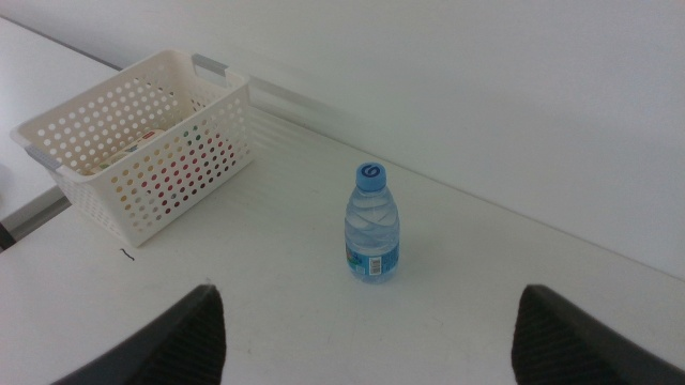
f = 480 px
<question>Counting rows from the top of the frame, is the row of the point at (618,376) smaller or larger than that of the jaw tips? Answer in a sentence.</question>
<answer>The row number is larger for the point at (618,376).</answer>
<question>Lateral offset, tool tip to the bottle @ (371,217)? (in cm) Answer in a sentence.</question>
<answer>The off-center distance of the bottle @ (371,217) from the gripper centerline is 2.5 cm to the right.</answer>
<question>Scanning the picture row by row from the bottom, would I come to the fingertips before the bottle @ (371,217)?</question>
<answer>Yes.</answer>
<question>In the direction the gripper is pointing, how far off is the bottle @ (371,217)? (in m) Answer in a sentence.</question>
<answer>The fingertips would draw even with the bottle @ (371,217) after a forward move of 0.379 m.</answer>
